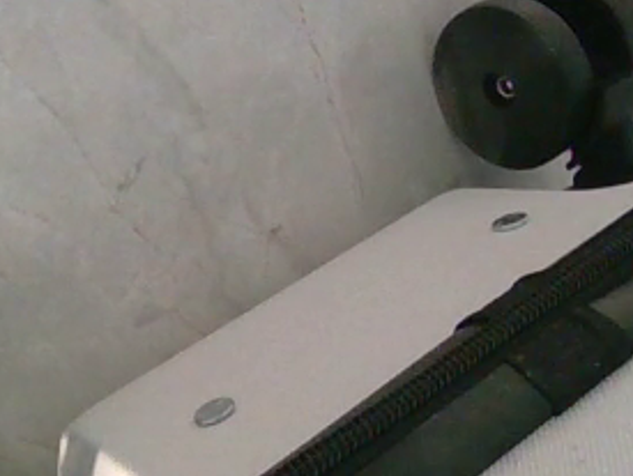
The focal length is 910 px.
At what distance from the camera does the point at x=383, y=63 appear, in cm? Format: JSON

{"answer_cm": 31.5}

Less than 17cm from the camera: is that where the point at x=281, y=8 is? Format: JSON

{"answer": false}

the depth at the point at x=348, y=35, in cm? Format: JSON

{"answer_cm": 30.6}

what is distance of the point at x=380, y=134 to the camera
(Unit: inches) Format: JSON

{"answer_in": 12.4}

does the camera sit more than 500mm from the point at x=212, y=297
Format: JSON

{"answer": false}

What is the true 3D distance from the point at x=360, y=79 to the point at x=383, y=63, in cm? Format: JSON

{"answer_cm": 1.1}

